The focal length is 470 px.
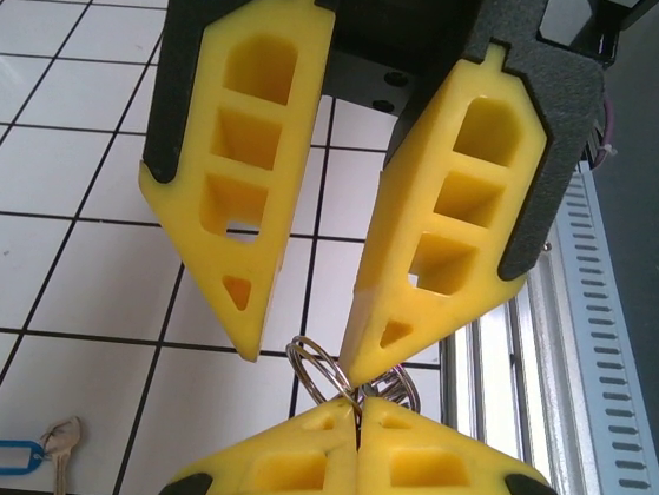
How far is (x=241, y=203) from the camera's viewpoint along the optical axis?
0.294ft

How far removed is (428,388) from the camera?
1.029 ft

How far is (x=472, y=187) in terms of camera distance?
0.275 ft

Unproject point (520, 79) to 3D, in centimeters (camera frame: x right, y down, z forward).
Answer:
(3.3, -2.9, 7.9)

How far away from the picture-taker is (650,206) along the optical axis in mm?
394

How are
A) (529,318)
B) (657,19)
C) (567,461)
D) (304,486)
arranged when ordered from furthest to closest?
(657,19) → (529,318) → (567,461) → (304,486)

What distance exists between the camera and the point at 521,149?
8.0 centimetres

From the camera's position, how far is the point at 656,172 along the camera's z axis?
0.414 meters

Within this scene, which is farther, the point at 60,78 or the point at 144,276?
the point at 60,78

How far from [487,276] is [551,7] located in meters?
0.047

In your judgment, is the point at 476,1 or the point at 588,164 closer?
the point at 476,1

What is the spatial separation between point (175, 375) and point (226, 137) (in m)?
0.273

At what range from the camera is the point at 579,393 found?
12.24 inches

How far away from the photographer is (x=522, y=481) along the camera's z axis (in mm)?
61

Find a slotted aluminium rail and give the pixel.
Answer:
(585,358)

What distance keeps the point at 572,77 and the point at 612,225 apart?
1.193 ft

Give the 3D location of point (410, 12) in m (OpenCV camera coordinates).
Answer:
(0.017, -0.050, 0.099)

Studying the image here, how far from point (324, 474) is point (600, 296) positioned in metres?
0.352
